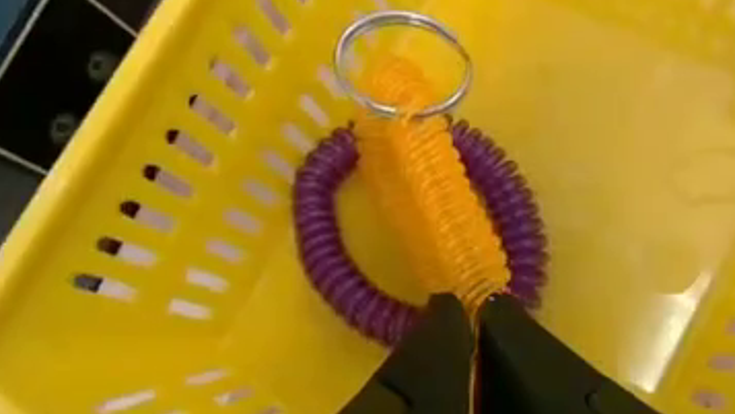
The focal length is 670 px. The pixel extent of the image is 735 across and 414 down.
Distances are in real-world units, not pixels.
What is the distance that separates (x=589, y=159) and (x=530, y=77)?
0.026 meters

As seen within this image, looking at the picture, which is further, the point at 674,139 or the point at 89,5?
the point at 89,5

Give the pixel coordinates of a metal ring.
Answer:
[404,50]

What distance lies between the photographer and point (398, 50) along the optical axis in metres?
0.163

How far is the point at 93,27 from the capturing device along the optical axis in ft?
0.540

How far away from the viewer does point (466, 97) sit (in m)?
0.161

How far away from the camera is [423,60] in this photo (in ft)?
0.542

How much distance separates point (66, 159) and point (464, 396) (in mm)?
80

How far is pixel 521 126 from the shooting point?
154mm

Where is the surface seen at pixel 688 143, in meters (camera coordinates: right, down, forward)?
(0.068, -0.014, 0.138)

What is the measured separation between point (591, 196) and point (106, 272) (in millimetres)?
100

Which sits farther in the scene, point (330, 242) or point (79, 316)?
point (330, 242)

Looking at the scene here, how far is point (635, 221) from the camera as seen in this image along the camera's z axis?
13.7 cm

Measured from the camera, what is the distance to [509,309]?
0.318ft

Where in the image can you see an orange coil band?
(435, 194)

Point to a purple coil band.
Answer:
(342,279)

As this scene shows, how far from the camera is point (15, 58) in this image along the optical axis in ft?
0.500

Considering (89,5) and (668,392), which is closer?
(668,392)

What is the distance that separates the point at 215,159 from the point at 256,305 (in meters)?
0.039

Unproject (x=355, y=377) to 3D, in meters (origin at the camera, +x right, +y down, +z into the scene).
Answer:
(-0.003, 0.038, 0.149)
